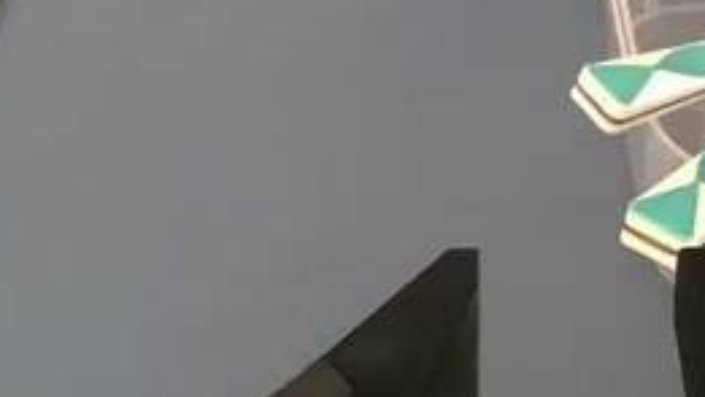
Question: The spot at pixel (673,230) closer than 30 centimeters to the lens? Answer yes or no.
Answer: Yes.

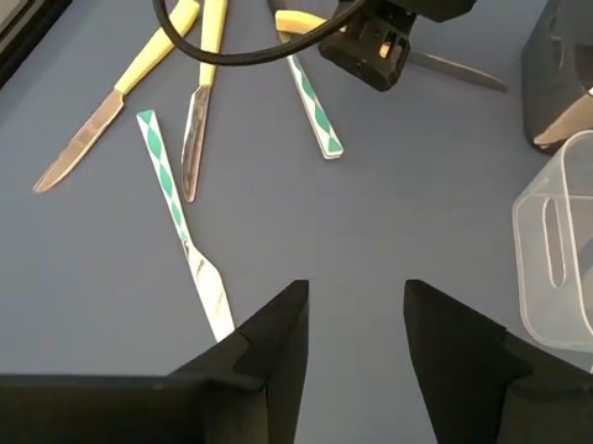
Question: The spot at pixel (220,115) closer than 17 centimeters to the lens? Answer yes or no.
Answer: No.

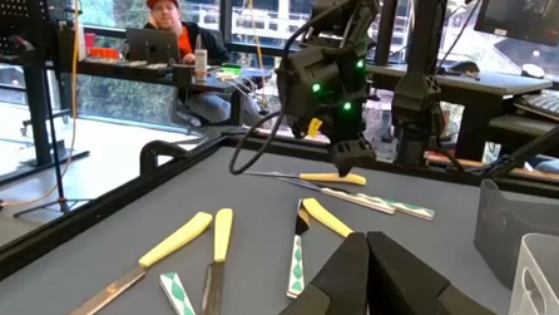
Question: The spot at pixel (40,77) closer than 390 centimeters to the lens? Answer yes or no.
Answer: Yes.

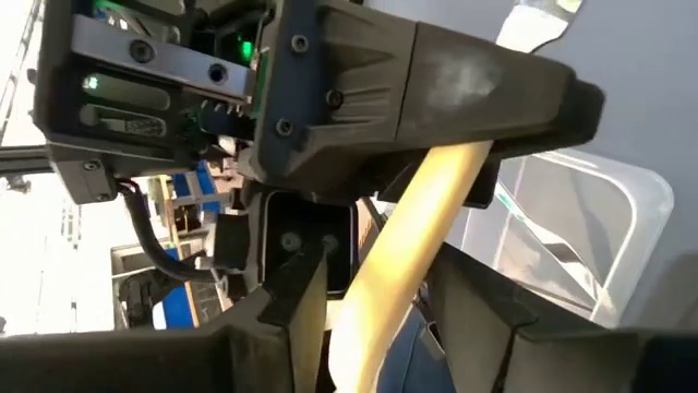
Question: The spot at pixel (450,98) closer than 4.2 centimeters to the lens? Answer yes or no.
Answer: No.

